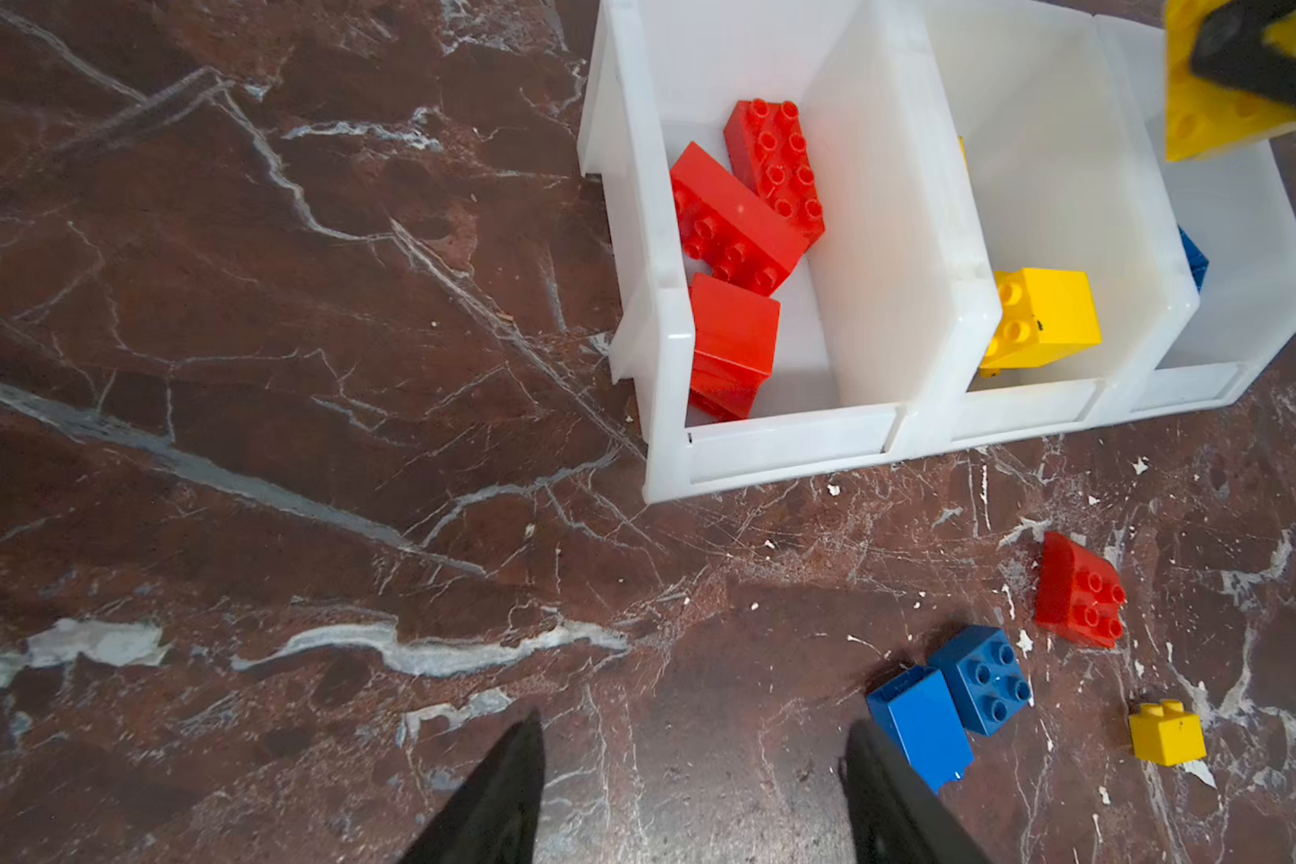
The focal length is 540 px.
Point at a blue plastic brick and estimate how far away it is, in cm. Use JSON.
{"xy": [990, 689], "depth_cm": 23.8}
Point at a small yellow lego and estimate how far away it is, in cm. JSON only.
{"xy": [1164, 728], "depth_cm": 27.1}
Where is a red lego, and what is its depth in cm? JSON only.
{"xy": [735, 236], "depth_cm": 22.6}
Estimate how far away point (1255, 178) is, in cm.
29.2
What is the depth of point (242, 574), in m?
0.175
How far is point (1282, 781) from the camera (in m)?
0.314
